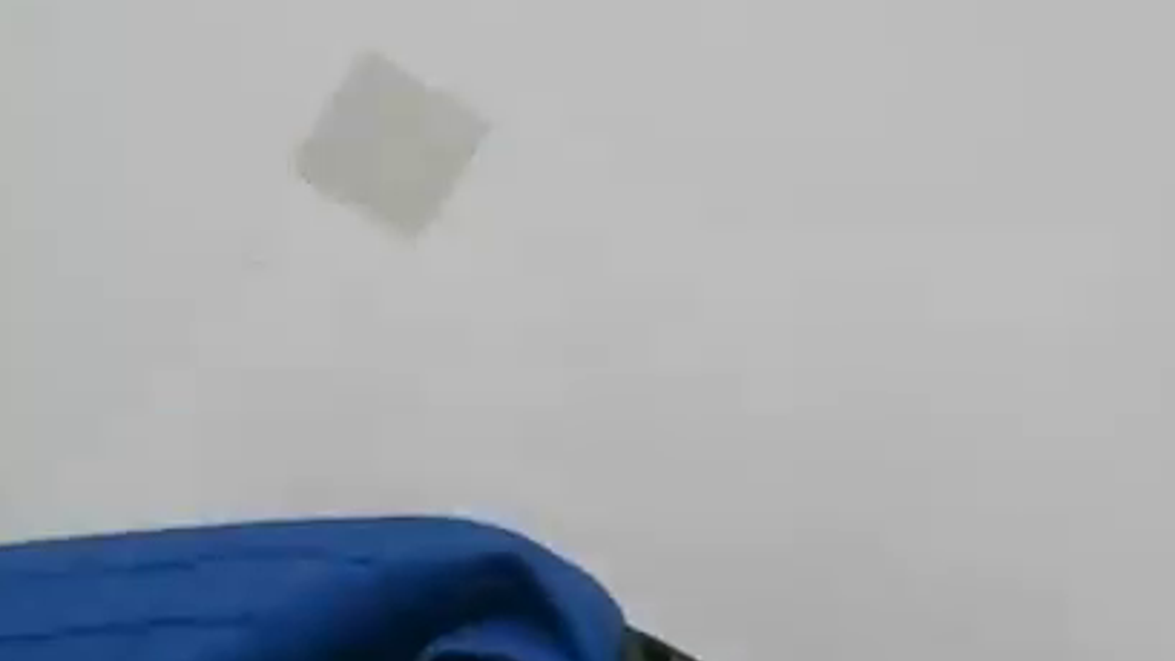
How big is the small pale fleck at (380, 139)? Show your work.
Physical size ≈ 5.9 cm
Endpoints: (326, 108), (455, 183)
Size in the image = √((455 − 326)² + (183 − 108)²) = 149 px
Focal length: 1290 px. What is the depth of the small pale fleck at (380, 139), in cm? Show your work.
Depth = focal length × physical size ÷ size in the image = 1290 × 5.9 ÷ 149 = 51.1 cm
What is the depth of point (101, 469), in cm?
54.3
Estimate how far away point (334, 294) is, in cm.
54.8
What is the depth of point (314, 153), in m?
0.535
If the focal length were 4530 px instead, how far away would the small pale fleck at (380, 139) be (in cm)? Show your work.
Depth = focal length × physical size ÷ size in the image = 4530 × 5.9 ÷ 149 = 179.4 cm
